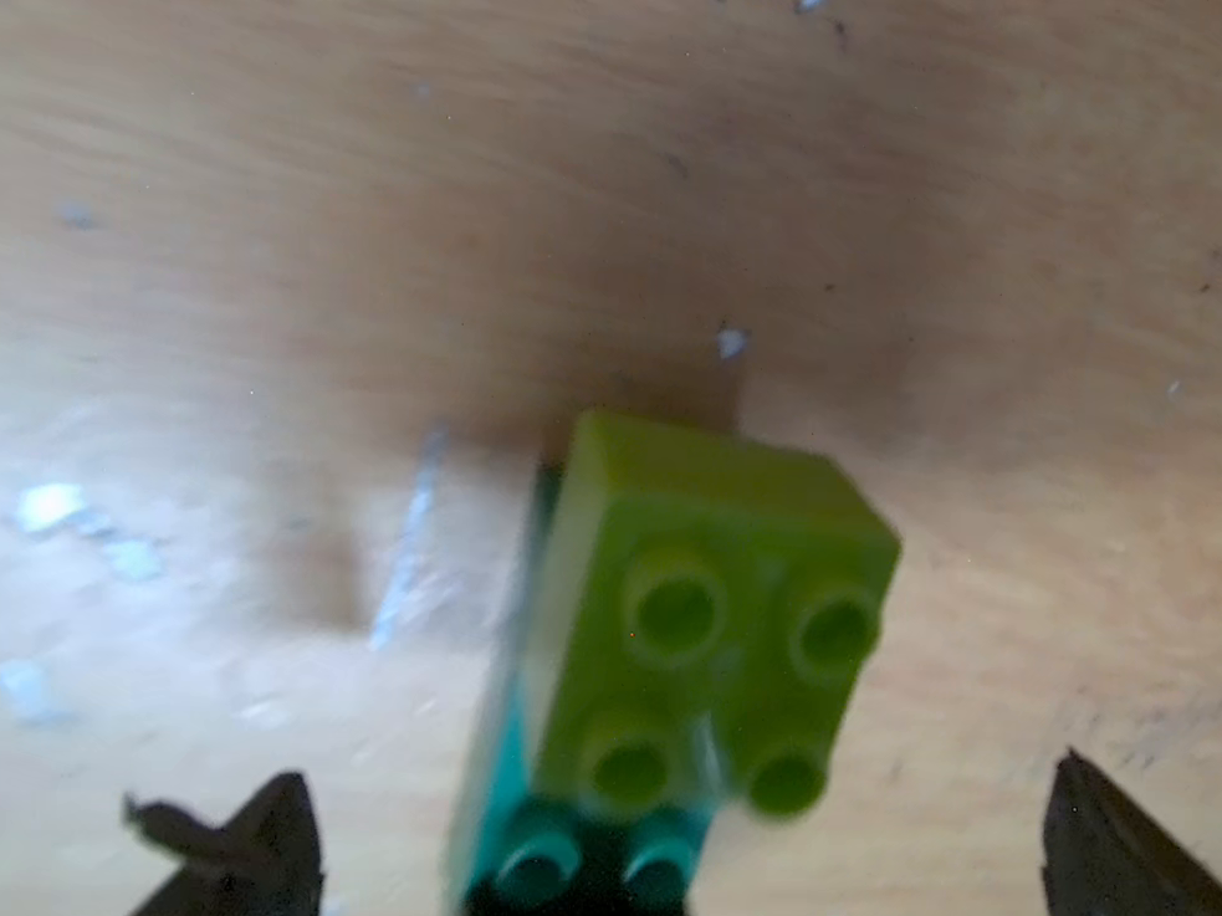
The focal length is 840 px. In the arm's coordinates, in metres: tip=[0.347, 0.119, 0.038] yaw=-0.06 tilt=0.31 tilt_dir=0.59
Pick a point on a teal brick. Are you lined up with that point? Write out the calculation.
Teal brick: at (537, 859)
Going straight down, the gripper lands at: (619, 650)
Offset right in the image ≈ -0.014 m
Offset up in the image ≈ -0.012 m
Image right, in the arm's axes = (cos(yaw), sin(yaw)) = (cos(-0.06), sin(-0.06)) = (0.998, -0.060)
Image up, in the arm's axes = (-sin(yaw), cos(yaw)) = (0.060, 0.998)
Move = offset right * image right + offset up * image up = -0.014 * (0.998, -0.060) + (-0.012) * (0.060, 0.998) = (-0.015, -0.011) m
New position = tip + move = (0.347, 0.119) + (-0.015, -0.011) = (0.332, 0.108) m
Distance to move = sqrt((-0.015)^2 + (-0.011)^2) = 0.019 m
Lined up (within 0.02 m)? 0.019 < 0.02, so yes
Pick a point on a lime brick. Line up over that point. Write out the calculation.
Lime brick: at (712, 619)
Going straight down, the gripper lands at: (619, 650)
Offset right in the image ≈ 0.001 m
Offset up in the image ≈ 0.032 m
Image right, in the arm's axes = (cos(yaw), sin(yaw)) = (cos(-0.06), sin(-0.06)) = (0.998, -0.060)
Image up, in the arm's axes = (-sin(yaw), cos(yaw)) = (0.060, 0.998)
Move = offset right * image right + offset up * image up = 0.001 * (0.998, -0.060) + 0.032 * (0.060, 0.998) = (0.003, 0.032) m
New position = tip + move = (0.347, 0.119) + (0.003, 0.032) = (0.350, 0.151) m
Distance to move = sqrt(0.003^2 + 0.032^2) = 0.032 m
Lined up before the move (within 0.02 m)? 0.032 >= 0.02, so no
